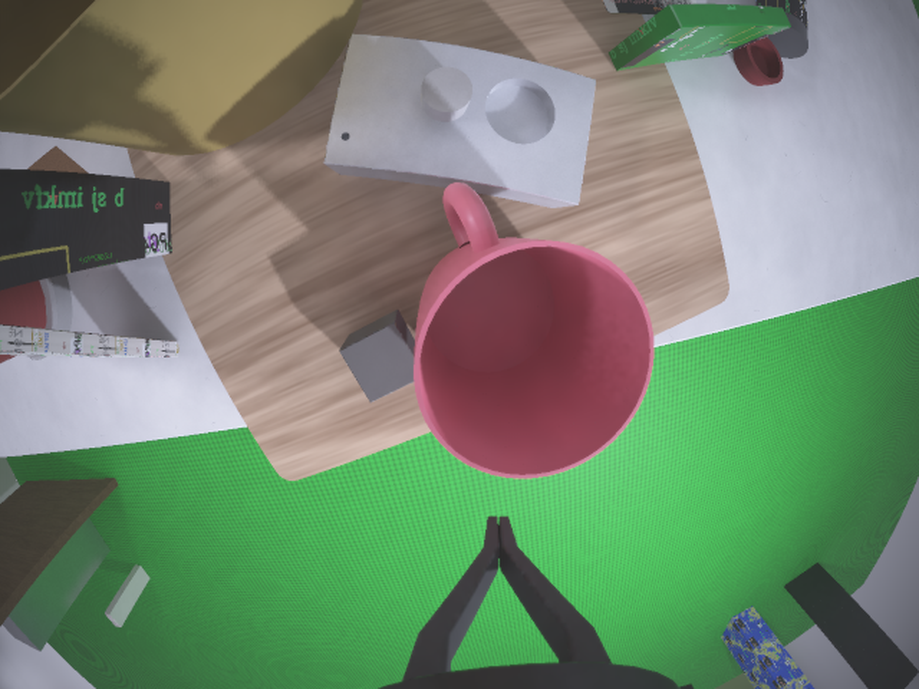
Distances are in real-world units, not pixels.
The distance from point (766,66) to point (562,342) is 11 inches.
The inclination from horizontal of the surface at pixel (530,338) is 0 degrees.
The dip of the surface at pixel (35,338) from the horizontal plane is 90 degrees.
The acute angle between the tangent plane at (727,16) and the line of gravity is 89 degrees.
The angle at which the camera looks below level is 73 degrees.
